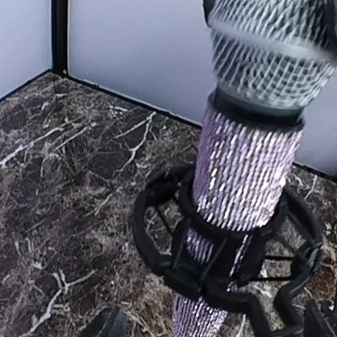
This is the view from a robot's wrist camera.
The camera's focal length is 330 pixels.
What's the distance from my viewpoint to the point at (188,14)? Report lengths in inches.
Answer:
23.3 in.
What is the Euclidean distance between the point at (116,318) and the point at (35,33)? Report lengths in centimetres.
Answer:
74.8 cm.
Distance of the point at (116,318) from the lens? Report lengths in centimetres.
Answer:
8.6 cm.
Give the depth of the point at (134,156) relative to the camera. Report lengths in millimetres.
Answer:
565 mm.
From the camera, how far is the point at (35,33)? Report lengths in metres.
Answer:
0.679 m.
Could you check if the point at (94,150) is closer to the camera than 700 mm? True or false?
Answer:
True.
